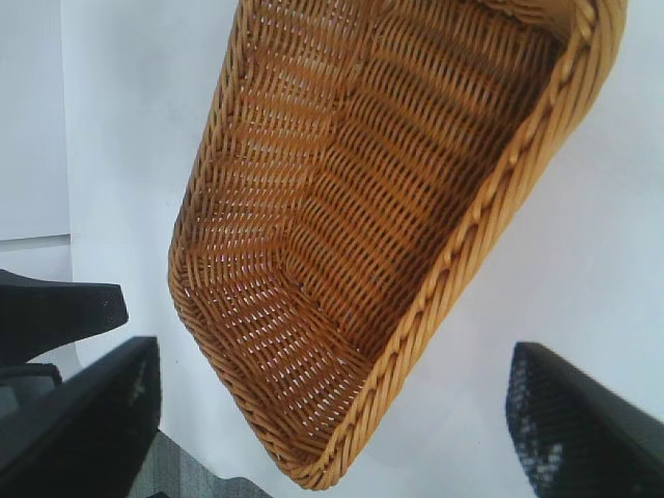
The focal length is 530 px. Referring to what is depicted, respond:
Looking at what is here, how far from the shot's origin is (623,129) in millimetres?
243

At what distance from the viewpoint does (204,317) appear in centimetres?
35.1

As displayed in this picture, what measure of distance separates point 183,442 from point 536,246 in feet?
1.436

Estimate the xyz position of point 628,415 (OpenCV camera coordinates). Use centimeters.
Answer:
(4.6, 3.0, 8.9)

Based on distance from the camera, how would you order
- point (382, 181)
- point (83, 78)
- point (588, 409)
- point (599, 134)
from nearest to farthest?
point (588, 409), point (599, 134), point (382, 181), point (83, 78)

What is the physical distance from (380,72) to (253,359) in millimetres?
197

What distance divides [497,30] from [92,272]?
560mm

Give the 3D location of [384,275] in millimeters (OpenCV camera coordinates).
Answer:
(24, 26, 340)

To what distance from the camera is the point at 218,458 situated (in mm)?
511

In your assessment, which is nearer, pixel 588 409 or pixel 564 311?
pixel 588 409

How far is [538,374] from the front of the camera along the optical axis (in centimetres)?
10.7

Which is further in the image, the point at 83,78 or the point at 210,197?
the point at 83,78

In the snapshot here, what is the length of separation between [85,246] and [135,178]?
0.161 m

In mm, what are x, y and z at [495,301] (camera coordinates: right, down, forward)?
(80, 36, 292)

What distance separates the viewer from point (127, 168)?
0.565 metres

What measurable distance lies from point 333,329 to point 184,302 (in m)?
0.102

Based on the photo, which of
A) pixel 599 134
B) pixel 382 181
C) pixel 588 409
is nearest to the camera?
pixel 588 409

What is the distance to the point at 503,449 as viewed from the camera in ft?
0.985

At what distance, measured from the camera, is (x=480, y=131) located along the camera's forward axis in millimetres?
288

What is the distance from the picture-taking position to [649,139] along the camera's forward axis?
23.7cm

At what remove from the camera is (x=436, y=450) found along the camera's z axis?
0.331 m

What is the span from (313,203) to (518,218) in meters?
0.149

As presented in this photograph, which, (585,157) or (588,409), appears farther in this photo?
(585,157)
